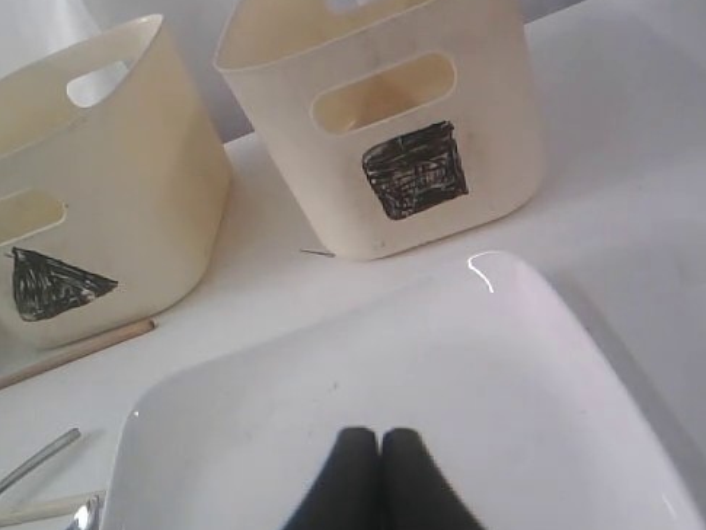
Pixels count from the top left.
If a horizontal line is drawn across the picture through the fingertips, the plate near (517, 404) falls above it.
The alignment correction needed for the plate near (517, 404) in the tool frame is 2.7 inches right and 3.7 inches down.
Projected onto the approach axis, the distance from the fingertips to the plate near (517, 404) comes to 7.6 inches.
